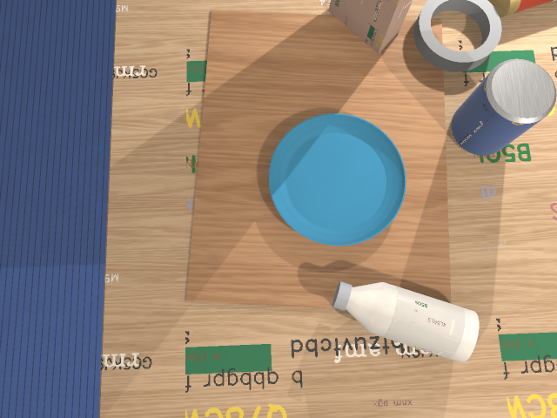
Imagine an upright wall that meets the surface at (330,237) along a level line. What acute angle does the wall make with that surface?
about 62°

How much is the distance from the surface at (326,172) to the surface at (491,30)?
about 28 centimeters

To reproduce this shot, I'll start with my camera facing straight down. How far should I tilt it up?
about 13°

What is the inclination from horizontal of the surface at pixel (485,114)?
about 90°

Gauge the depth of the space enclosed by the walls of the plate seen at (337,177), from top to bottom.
about 1 centimeter

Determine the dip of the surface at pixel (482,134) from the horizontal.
about 90°

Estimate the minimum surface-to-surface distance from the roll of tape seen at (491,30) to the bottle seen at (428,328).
about 29 centimeters

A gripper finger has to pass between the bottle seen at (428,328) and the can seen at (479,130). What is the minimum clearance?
about 19 centimeters

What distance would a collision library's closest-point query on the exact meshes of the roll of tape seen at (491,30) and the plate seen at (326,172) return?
about 12 centimeters

